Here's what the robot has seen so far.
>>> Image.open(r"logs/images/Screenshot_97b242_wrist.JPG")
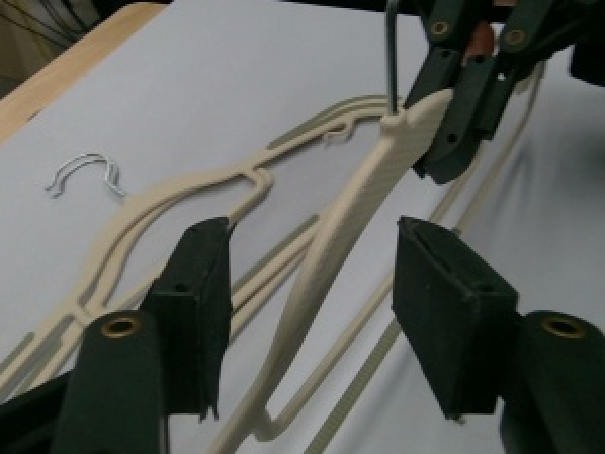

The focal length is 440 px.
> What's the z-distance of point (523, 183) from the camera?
~0.311 metres
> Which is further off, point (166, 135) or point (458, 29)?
point (166, 135)
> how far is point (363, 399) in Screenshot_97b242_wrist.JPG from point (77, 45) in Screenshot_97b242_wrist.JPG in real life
~0.526 metres
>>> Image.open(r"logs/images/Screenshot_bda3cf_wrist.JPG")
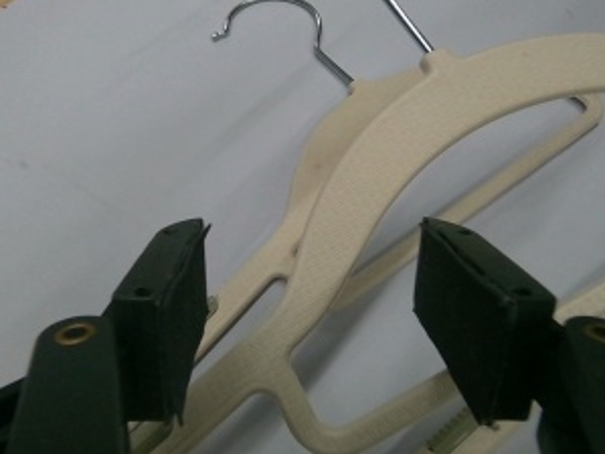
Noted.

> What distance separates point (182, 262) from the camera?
~0.083 metres
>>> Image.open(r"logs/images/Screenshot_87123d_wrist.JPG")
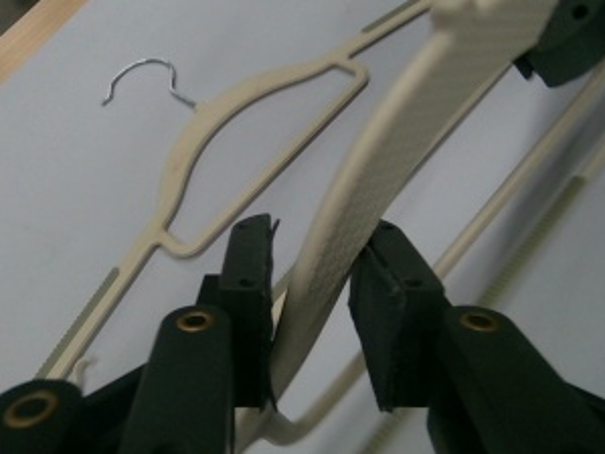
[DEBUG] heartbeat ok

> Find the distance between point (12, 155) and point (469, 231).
~0.280 metres
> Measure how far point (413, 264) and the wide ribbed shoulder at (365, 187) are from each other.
~0.018 metres
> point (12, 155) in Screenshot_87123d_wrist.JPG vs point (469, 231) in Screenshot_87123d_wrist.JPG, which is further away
point (12, 155) in Screenshot_87123d_wrist.JPG
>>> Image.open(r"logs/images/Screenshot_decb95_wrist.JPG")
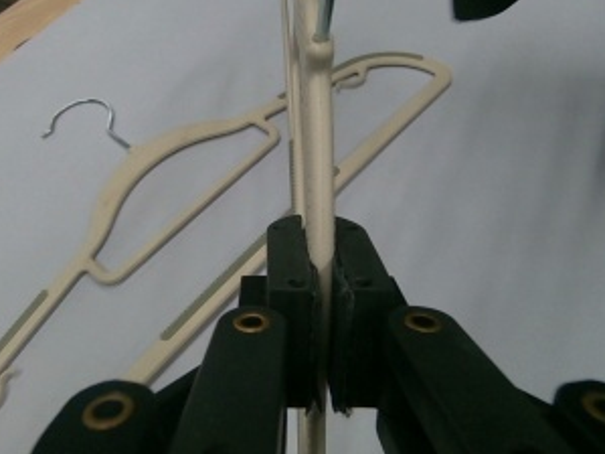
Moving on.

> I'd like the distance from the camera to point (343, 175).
~0.287 metres
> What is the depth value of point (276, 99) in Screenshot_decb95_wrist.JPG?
~0.323 metres
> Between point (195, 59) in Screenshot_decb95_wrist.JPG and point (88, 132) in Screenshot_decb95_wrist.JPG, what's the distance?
~0.106 metres
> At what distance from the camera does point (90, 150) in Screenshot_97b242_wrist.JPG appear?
~0.364 metres
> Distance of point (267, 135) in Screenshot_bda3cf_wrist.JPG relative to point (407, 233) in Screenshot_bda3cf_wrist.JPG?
~0.070 metres
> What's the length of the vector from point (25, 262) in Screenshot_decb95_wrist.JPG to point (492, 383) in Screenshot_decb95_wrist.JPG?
~0.273 metres
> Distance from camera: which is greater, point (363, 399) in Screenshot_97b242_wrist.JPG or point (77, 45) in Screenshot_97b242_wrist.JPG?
point (77, 45) in Screenshot_97b242_wrist.JPG
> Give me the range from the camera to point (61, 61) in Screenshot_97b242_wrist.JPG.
~0.498 metres
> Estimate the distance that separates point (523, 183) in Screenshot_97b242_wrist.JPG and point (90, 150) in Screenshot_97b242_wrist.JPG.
~0.339 metres
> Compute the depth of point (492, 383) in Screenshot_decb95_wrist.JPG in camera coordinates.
~0.060 metres
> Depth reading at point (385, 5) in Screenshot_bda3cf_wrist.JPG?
~0.225 metres
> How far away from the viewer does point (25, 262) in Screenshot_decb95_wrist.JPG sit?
~0.253 metres
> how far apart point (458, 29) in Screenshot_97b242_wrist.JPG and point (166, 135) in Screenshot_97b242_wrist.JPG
~0.268 metres
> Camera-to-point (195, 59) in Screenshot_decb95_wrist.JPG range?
~0.353 metres
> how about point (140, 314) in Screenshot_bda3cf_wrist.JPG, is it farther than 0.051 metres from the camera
yep
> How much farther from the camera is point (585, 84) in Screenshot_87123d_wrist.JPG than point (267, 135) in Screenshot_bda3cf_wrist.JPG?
0.051 metres
